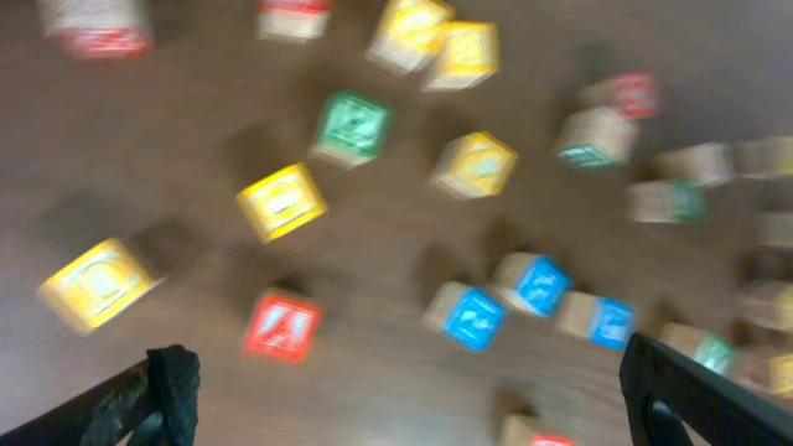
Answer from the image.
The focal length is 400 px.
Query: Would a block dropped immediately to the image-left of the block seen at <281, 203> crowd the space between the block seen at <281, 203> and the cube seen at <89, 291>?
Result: yes
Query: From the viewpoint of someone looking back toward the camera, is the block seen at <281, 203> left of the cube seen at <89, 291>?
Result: yes
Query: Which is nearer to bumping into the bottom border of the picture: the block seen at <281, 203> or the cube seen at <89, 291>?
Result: the cube
